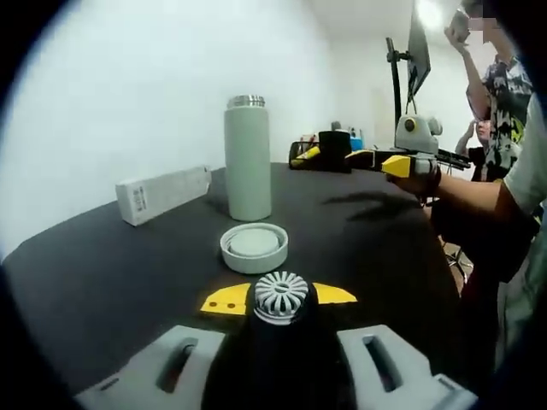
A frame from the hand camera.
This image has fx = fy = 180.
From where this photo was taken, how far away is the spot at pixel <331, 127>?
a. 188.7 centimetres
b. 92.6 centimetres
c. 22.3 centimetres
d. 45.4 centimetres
a.
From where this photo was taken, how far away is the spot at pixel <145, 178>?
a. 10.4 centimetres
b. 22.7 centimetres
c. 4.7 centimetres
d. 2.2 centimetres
b.
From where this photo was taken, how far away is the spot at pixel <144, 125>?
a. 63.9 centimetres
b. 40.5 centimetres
b.
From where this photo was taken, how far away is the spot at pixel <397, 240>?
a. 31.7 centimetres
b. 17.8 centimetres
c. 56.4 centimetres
b.
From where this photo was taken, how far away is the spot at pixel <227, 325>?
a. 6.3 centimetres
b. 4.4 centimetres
a.
